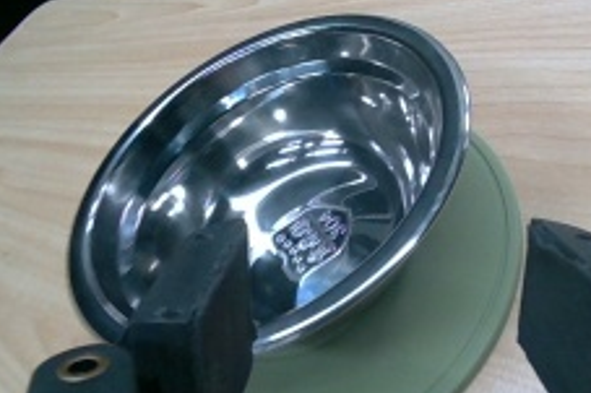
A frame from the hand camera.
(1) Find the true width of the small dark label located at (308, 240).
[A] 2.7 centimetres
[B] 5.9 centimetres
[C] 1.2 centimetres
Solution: A
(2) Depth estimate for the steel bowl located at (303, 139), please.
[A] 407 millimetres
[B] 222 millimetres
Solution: B
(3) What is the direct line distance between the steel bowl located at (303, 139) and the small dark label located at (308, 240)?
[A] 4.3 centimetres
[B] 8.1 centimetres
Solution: A
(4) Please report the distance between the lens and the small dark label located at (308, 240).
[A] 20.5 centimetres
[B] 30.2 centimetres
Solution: A
